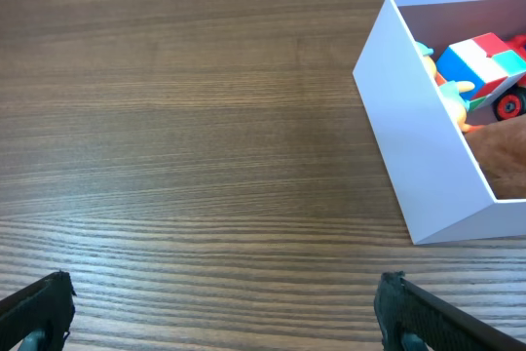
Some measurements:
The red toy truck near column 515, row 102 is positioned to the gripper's right.
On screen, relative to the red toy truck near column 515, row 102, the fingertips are lower.
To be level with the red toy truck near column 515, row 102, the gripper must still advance 21.7 centimeters.
